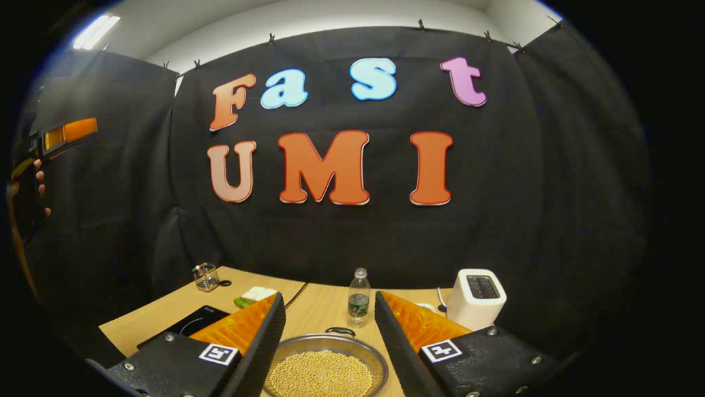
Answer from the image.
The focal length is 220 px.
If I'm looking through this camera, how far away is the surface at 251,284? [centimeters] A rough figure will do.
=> It's about 73 centimeters away.
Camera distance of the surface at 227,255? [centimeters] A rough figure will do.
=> I'd estimate 88 centimeters.
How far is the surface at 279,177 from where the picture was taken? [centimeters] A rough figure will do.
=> Its depth is about 77 centimeters.
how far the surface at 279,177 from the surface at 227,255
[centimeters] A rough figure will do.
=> I get 52 centimeters.
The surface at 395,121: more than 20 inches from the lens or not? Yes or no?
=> Yes
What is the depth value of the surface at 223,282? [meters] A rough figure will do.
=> I'd say 0.70 meters.
